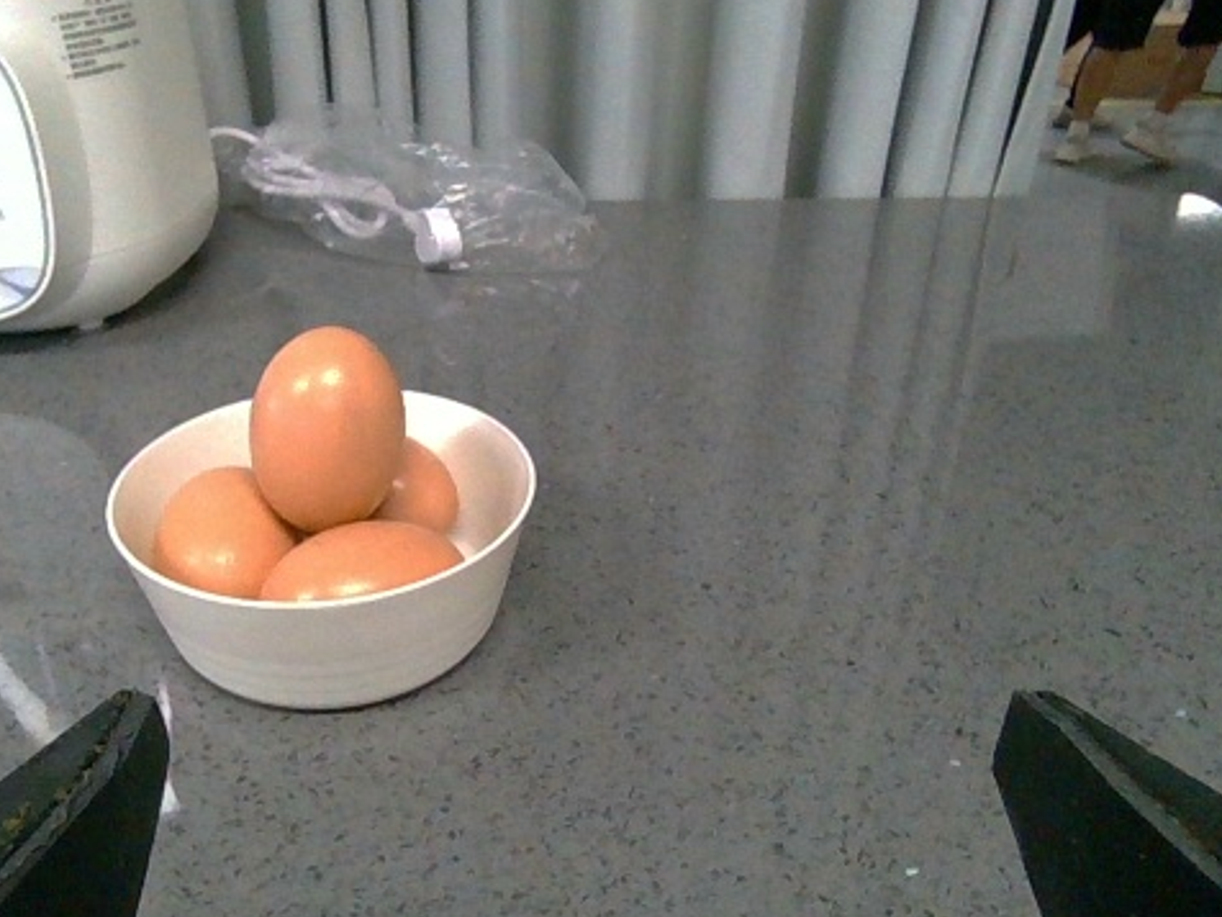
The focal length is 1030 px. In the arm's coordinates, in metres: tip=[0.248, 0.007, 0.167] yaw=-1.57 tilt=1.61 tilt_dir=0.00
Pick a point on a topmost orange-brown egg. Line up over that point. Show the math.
Topmost orange-brown egg: at (327, 412)
Going straight down, the gripper lands: below the image
Offset right in the image ~ -0.048 m
Offset up in the image ~ 0.164 m
Image right, in the arm's axes = (cos(yaw), sin(yaw)) = (cos(-1.57), sin(-1.57)) = (0.001, -1.000)
Image up, in the arm's axes = (-sin(yaw), cos(yaw)) = (1.000, 0.001)
Move = offset right * image right + offset up * image up = -0.048 * (0.001, -1.000) + 0.164 * (1.000, 0.001) = (0.164, 0.048) m
New position = tip + move = (0.248, 0.007) + (0.164, 0.048) = (0.412, 0.055) m
Distance to move = sqrt(0.164**2 + 0.048**2) = 0.171 m
Lined up before moving (within 0.02 m)? 0.171 >= 0.02, so no
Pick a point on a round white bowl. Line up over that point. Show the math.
Round white bowl: at (355, 651)
Going straight down, the gripper lands: below the image
Offset right in the image ~ -0.040 m
Offset up in the image ~ 0.125 m
Image right, in the arm's axes = (cos(yaw), sin(yaw)) = (cos(-1.57), sin(-1.57)) = (0.001, -1.000)
Image up, in the arm's axes = (-sin(yaw), cos(yaw)) = (1.000, 0.001)
Move = offset right * image right + offset up * image up = -0.040 * (0.001, -1.000) + 0.125 * (1.000, 0.001) = (0.125, 0.040) m
New position = tip + move = (0.248, 0.007) + (0.125, 0.040) = (0.373, 0.047) m
Distance to move = sqrt(0.125**2 + 0.040**2) = 0.131 m
Lined up before moving (within 0.02 m)? 0.131 >= 0.02, so no
